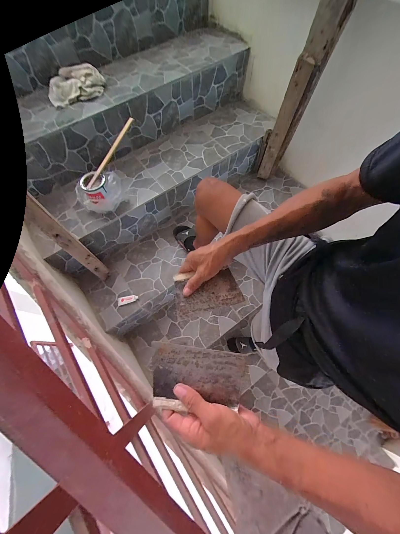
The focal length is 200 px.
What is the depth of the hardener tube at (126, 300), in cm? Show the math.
Edge pixels: (117, 302), (138, 297)
True span ≈ 10.1 cm
Apparent span = sqrt((138 - 117)^2 + (302 - 297)^2) = 22 px
Distance = focal length * true span / apparent span = 200 * 10.1 / 22 = 91.8 cm
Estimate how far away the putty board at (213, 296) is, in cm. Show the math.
Edge pixels: (176, 300), (241, 292)
True span ≈ 13.7 cm
Apparent span = sqrt((241 - 176)^2 + (300 - 292)^2) = 65 px
Distance = focal length * true span / apparent span = 200 * 13.7 / 65 = 42.2 cm
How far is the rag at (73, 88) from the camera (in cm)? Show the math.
Edge pixels: (48, 95), (105, 79)
True span ≈ 23.8 cm
Apparent span = sqrt((105 - 48)^2 + (95 - 79)^2) = 59 px
Distance = focal length * true span / apparent span = 200 * 23.8 / 59 = 80.7 cm
